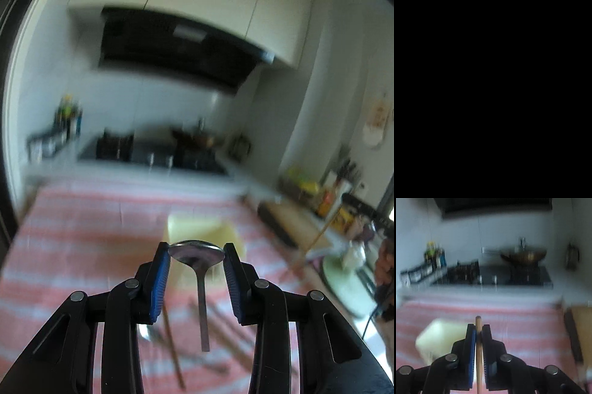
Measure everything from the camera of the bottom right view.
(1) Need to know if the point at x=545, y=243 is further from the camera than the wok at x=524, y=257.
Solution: Yes.
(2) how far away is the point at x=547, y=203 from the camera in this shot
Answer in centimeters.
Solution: Roughly 87.6 centimeters.
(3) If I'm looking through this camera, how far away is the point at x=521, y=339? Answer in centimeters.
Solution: 51.9 centimeters or so.
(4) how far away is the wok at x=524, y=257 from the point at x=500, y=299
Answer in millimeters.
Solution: That's roughly 290 millimeters.
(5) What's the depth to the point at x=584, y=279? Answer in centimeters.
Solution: It's 84.2 centimeters away.
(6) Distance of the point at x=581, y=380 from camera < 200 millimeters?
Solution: No.
